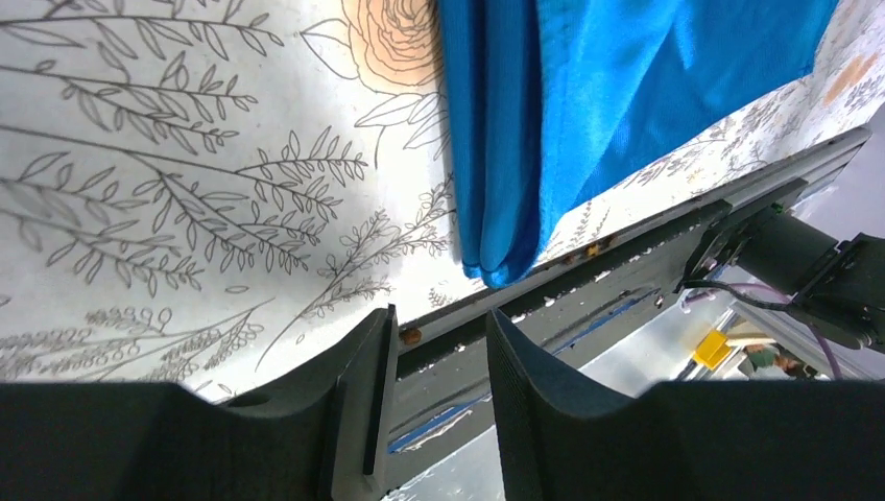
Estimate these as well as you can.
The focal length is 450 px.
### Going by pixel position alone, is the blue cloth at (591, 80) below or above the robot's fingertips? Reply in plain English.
The blue cloth at (591, 80) appears above the robot's fingertips in the picture.

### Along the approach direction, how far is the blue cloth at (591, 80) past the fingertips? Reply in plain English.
The axial distance from the jaws to the blue cloth at (591, 80) is 0.04 meters.

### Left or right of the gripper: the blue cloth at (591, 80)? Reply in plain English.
Relative to the end effector, the blue cloth at (591, 80) falls on the right.

